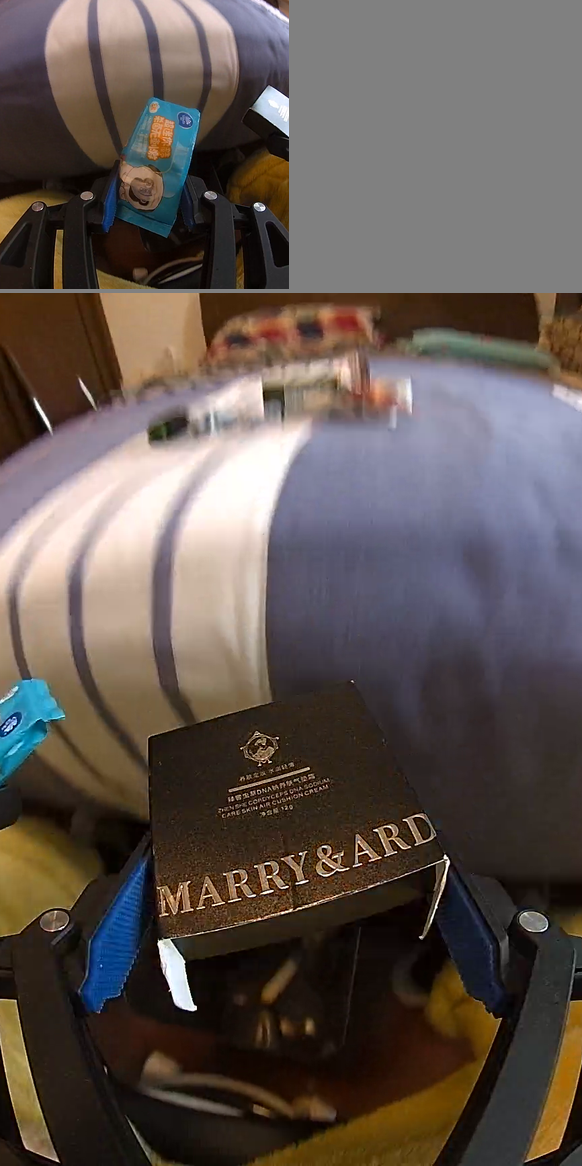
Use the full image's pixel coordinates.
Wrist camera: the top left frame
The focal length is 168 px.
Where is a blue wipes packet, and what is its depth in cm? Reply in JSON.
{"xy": [160, 159], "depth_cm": 9.6}
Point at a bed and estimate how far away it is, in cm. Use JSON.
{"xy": [13, 69], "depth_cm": 11.4}
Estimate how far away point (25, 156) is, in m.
0.176
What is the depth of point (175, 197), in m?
0.088
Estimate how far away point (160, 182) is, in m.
0.091
